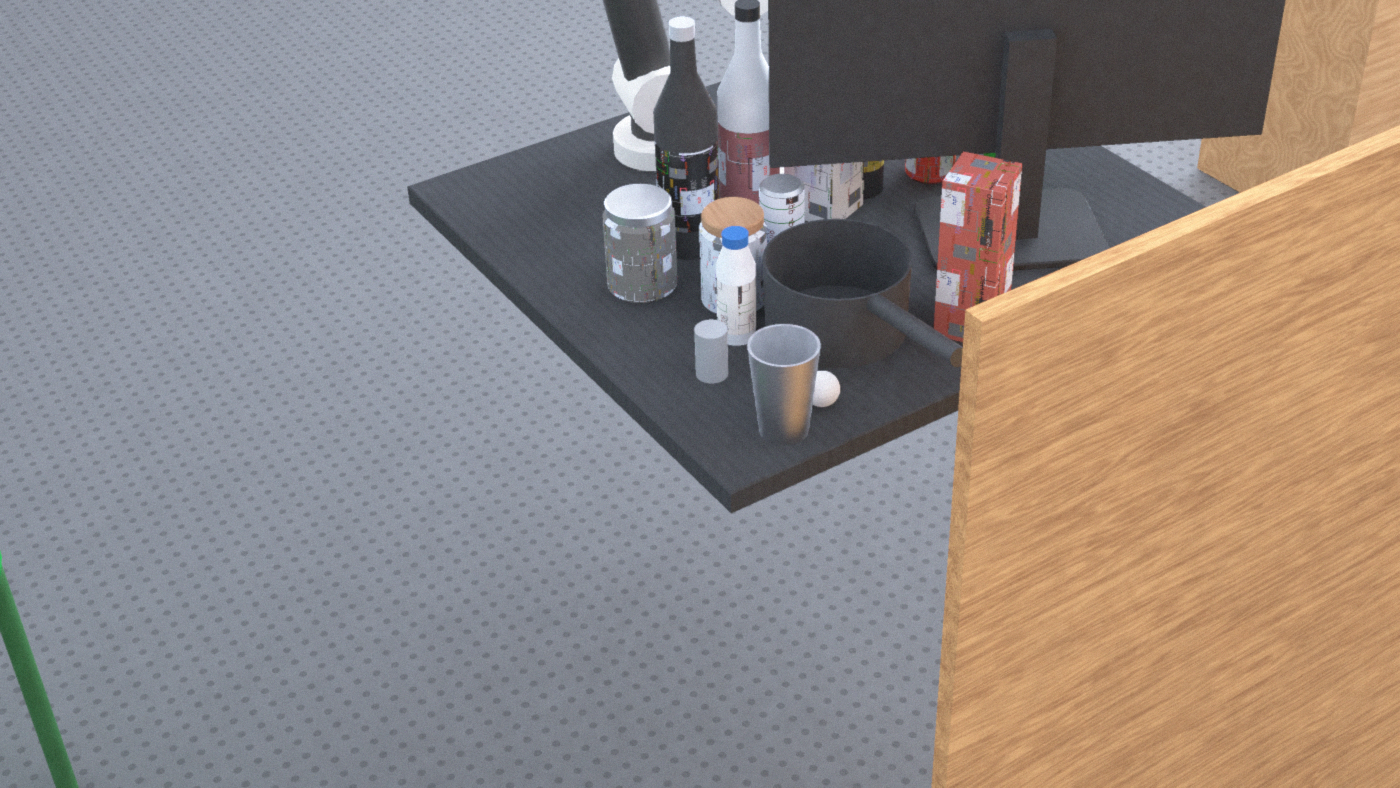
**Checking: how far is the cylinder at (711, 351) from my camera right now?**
Its depth is about 2.06 m.

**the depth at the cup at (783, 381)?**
About 1.93 m.

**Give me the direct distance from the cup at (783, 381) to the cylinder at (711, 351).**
My estimate is 0.15 m.

